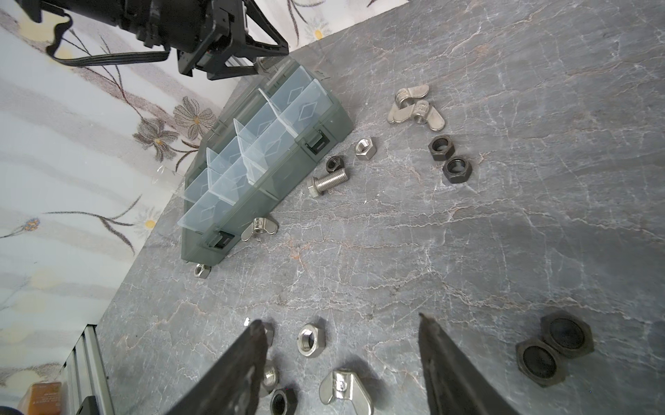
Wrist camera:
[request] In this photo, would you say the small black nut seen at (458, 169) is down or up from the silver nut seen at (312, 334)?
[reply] up
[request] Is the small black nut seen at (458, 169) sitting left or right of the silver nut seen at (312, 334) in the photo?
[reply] right
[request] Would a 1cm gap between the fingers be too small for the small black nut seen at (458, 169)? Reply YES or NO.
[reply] YES
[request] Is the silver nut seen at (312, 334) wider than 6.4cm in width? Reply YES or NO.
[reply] NO
